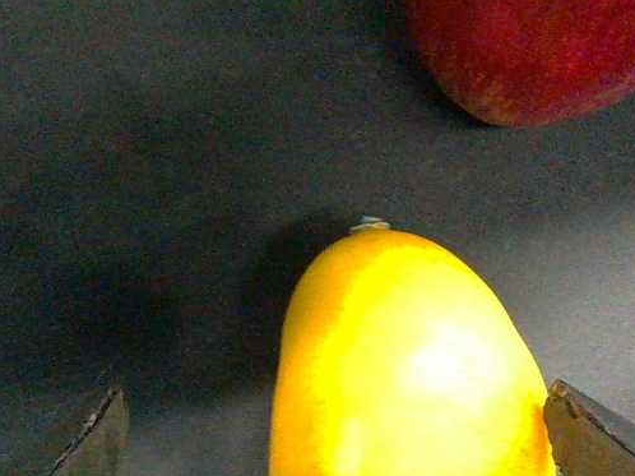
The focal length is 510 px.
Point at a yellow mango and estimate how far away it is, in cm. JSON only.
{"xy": [411, 415], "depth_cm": 8.9}
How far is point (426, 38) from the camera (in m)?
0.133
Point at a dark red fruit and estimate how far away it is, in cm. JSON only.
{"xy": [538, 33], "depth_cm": 10.6}
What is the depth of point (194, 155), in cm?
15.5
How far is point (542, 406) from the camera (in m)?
0.100
